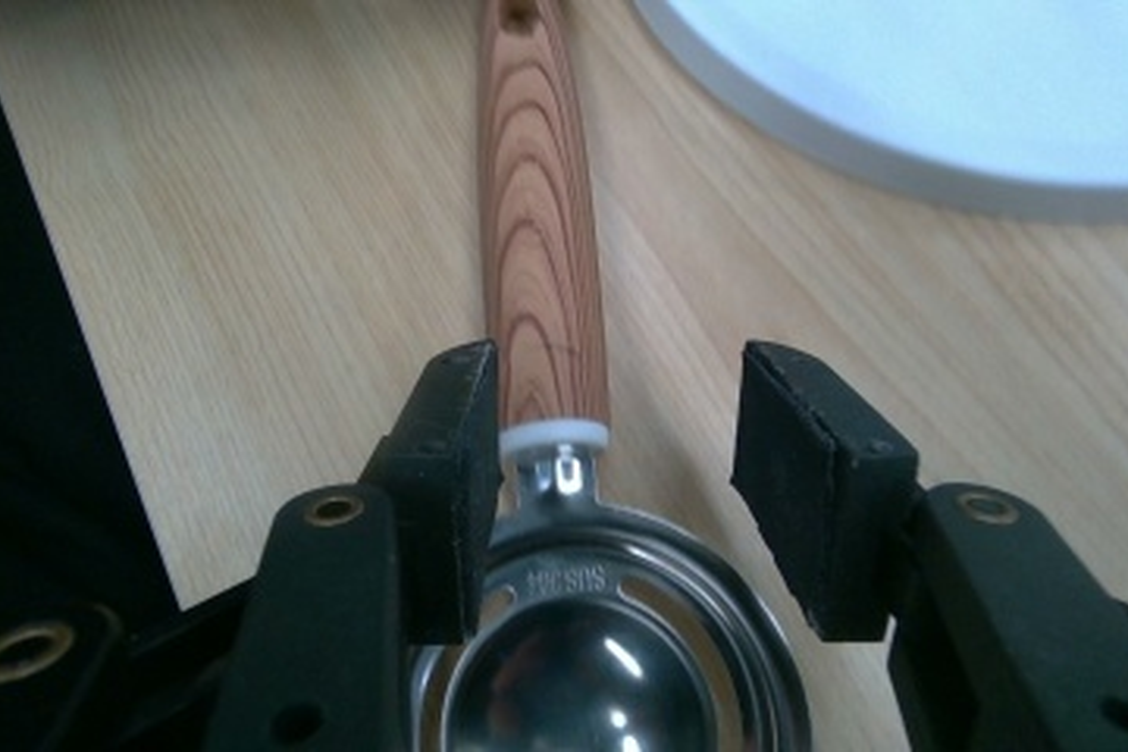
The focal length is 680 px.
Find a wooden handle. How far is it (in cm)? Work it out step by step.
Pixel: (540, 233)
Edges: (482, 218), (591, 209)
Size in pixels = sqrt((591 - 482)^2 + (218 - 209)^2) = 109 px
Physical size ≈ 2.2 cm
Depth = focal length * physical size / size in pixels = 680 * 2.2 / 109 = 13.7 cm
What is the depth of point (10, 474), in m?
0.225
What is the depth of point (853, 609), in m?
0.077
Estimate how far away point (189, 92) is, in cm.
17.0
